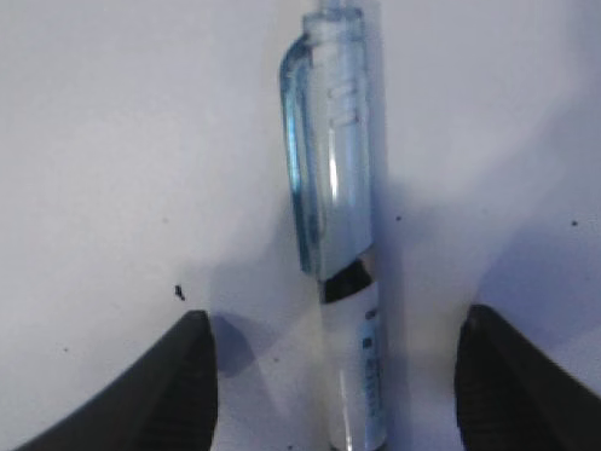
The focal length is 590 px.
To line the gripper up with the translucent blue clip pen, it should move 0.1 centimetres right and 2.5 centimetres up.
